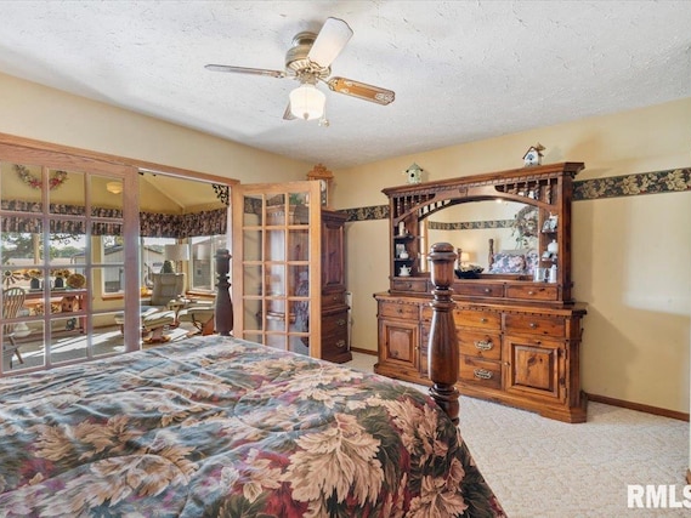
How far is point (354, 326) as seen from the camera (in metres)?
4.63

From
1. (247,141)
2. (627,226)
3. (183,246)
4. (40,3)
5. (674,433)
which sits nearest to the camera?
(40,3)

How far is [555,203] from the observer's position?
293 centimetres

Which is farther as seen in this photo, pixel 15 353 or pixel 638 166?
pixel 638 166

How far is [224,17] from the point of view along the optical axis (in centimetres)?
171

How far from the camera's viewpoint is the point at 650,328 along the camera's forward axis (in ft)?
9.16

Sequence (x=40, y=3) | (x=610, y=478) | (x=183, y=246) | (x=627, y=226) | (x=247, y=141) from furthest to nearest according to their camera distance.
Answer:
1. (x=183, y=246)
2. (x=247, y=141)
3. (x=627, y=226)
4. (x=610, y=478)
5. (x=40, y=3)

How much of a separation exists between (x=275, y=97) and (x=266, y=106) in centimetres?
18

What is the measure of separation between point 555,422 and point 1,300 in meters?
3.92

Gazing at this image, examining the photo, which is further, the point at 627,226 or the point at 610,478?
the point at 627,226

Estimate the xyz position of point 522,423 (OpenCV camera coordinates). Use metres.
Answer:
(1.31, 1.22, 2.60)

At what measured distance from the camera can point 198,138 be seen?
3297 mm

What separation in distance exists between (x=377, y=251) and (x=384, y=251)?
0.10 m

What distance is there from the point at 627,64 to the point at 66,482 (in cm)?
323

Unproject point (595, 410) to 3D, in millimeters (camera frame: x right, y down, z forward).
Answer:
(1993, 1211, 2818)

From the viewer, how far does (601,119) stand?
298 cm

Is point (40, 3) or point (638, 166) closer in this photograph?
point (40, 3)

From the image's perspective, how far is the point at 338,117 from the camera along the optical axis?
2.95 metres

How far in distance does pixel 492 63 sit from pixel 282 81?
1.34m

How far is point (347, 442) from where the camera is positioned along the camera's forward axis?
0.91 meters

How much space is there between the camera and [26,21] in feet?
5.58

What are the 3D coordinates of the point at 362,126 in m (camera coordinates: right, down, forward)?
(0.15, -1.21, 3.18)

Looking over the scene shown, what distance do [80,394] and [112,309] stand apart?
184 cm
